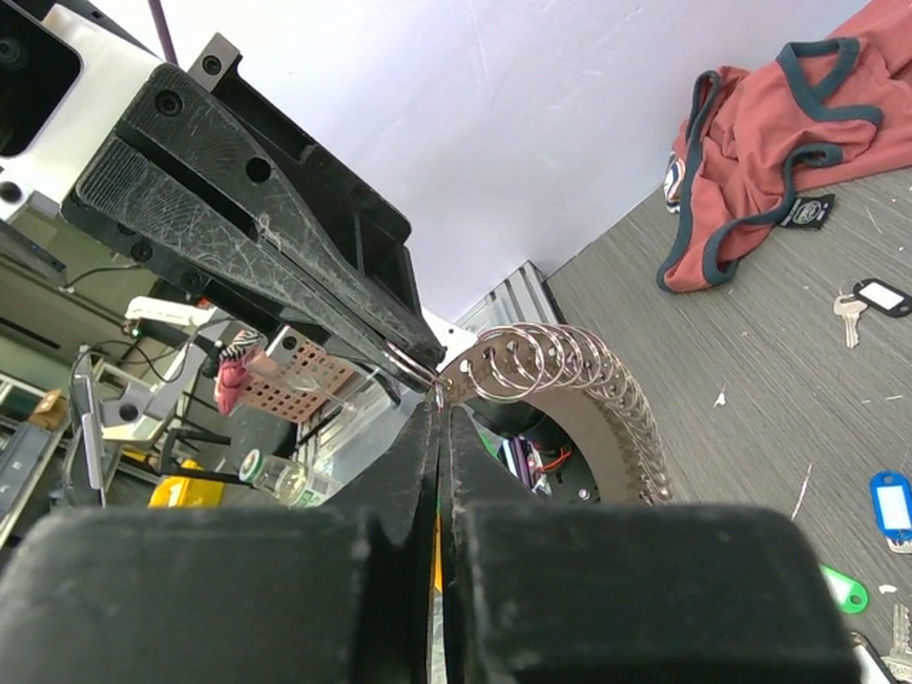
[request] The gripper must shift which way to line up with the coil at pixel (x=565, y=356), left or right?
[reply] right
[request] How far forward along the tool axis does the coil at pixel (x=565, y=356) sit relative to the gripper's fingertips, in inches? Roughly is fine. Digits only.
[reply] 1
